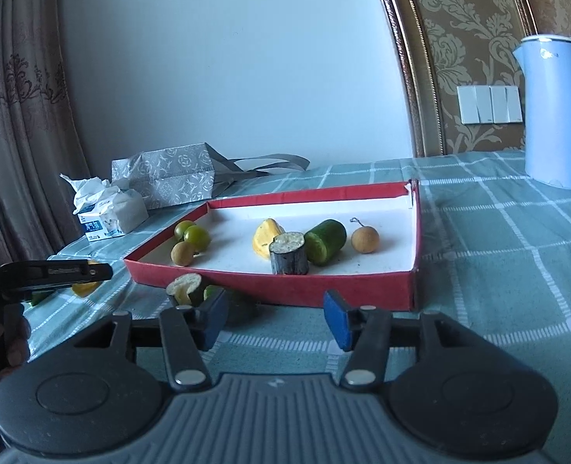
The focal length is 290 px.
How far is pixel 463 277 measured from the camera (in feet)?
0.67

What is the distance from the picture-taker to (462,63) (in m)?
0.48

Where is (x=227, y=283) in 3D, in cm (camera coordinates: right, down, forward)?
(-4.9, 4.3, 23.7)

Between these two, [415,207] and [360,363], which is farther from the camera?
[415,207]

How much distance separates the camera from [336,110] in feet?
2.29

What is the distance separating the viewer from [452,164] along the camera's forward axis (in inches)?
18.11

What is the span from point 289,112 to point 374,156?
10.04 inches

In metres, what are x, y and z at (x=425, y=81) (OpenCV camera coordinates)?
(0.313, -0.331, 0.526)

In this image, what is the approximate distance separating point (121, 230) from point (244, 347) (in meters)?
0.43

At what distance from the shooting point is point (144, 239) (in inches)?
18.30

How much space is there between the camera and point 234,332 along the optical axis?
214mm

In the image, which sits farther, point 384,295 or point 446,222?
point 446,222

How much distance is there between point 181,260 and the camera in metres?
0.32

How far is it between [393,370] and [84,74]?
1362mm

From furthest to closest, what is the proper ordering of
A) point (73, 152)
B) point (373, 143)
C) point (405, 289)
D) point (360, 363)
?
point (73, 152), point (373, 143), point (405, 289), point (360, 363)

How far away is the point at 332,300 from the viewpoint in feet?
0.37

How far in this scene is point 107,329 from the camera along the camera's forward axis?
7.3 centimetres

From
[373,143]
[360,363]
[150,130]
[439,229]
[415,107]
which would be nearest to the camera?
[360,363]

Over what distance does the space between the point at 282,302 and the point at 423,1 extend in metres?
0.69

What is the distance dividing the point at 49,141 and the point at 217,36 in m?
0.74

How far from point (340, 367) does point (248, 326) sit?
0.08 metres

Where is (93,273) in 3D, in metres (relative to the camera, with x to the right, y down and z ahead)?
(-0.173, 0.039, 0.219)

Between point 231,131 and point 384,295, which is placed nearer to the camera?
point 384,295
